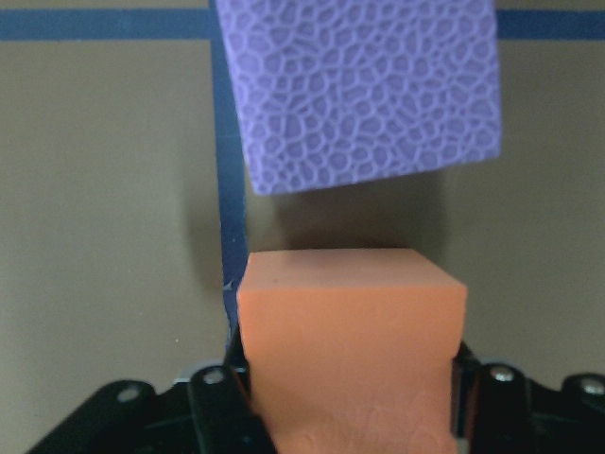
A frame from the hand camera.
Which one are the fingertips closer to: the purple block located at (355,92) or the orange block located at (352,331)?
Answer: orange block
